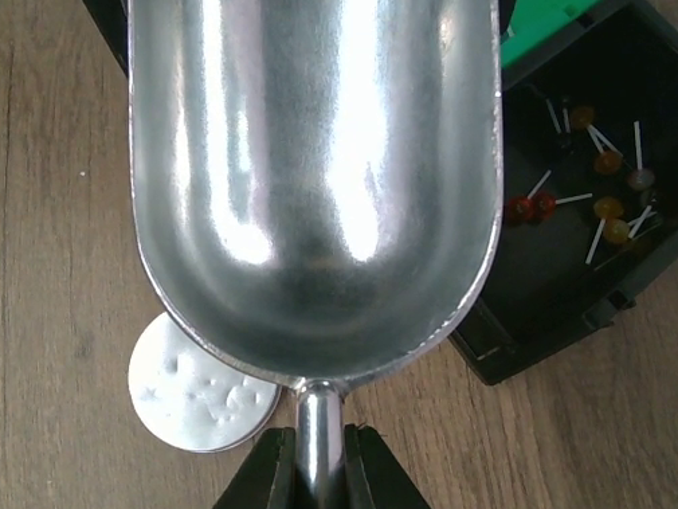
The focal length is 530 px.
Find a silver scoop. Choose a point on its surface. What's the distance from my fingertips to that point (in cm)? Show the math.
Where the fingertips would meet: pixel (318, 457), depth ~ 9.5 cm
Silver scoop: pixel (317, 83), depth ~ 9.3 cm
Ahead = object depth - fingertip depth = 9.3 - 9.5 = -0.2 cm
Right of the fingertips ~ 0.0 cm
Down from the fingertips ~ -6.7 cm
Total distance = sqrt(ahead**2 + right**2 + down**2) = sqrt((-0.2)**2 + 0.0**2 + (-6.7)**2) = 6.7 cm
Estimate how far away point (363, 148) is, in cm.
9.4
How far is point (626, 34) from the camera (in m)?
0.274
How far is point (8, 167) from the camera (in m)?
0.329
